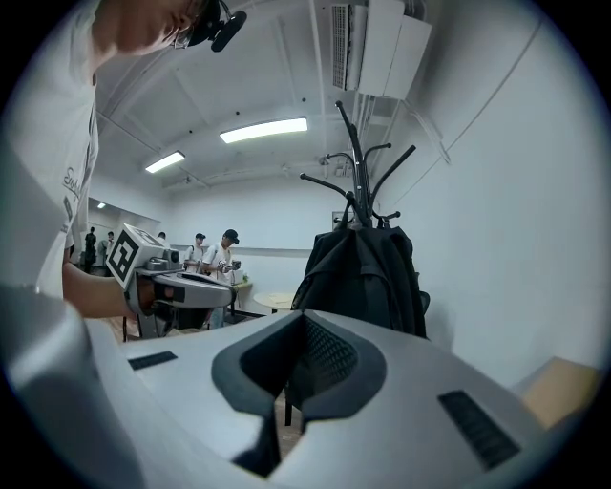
### which of the surface at (209, 233) and the surface at (303, 132) does the camera see from farther away
1. the surface at (209, 233) 2. the surface at (303, 132)
1.

### which of the surface at (268, 212) and the surface at (259, 127) does the camera see from farther away
1. the surface at (268, 212) 2. the surface at (259, 127)
1.

### What is the Euclidean distance between the surface at (256, 212) and the surface at (327, 170)?
1. 5.7 feet 2. 3.2 feet
1.

